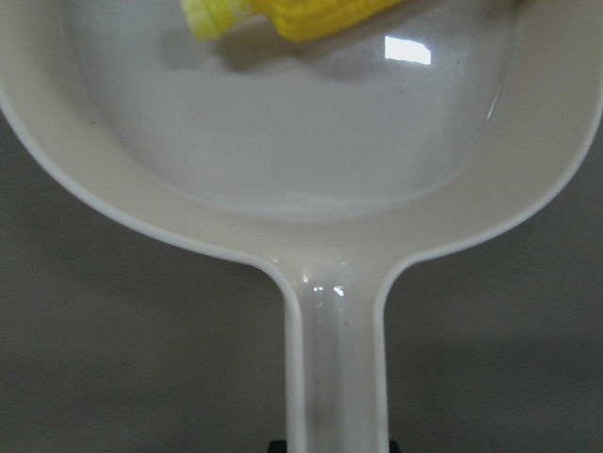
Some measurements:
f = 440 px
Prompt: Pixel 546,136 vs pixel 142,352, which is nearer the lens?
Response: pixel 546,136

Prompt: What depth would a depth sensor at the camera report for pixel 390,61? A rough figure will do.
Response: 20cm

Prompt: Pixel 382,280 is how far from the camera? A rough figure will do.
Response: 14cm

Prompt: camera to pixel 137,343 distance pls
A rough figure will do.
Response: 20cm

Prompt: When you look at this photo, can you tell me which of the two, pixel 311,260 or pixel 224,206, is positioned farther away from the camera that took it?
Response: pixel 224,206

